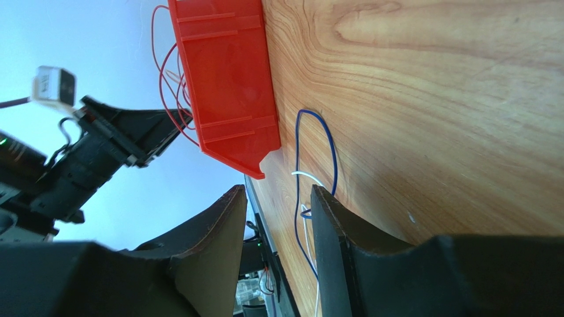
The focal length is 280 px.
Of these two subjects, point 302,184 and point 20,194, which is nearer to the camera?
point 302,184

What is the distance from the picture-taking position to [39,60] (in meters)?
0.613

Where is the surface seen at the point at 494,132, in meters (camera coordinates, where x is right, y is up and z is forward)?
(0.050, 0.006, 0.065)

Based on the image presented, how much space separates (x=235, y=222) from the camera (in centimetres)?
10.8

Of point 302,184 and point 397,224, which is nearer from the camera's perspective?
point 397,224

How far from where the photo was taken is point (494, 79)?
63 millimetres

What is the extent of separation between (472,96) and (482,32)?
0.047 ft

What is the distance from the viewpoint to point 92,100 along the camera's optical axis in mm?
330

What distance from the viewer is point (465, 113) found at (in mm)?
72

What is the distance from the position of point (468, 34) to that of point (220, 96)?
0.729 ft

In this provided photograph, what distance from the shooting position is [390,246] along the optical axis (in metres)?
0.040

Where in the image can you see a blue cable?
(334, 154)

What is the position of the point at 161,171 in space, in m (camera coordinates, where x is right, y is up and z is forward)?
(-0.325, -0.039, 0.791)

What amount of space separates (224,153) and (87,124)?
0.180 metres

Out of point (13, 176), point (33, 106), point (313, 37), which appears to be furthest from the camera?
point (33, 106)

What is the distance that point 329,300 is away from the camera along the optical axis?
90 mm

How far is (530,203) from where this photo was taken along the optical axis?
0.198 feet

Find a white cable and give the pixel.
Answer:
[315,179]

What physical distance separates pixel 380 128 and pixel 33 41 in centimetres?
77.6
